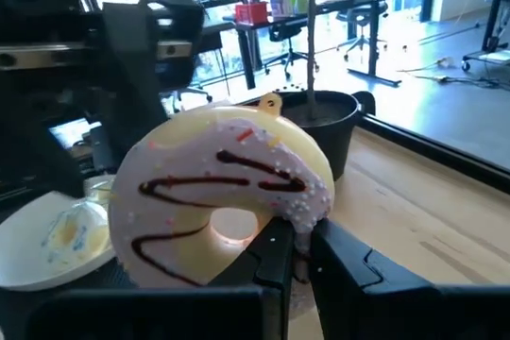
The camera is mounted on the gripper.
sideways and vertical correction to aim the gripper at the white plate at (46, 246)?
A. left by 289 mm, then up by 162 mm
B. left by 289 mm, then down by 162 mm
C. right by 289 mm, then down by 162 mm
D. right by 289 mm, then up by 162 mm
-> B
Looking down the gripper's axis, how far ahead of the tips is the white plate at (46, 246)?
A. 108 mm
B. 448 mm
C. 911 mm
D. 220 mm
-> D
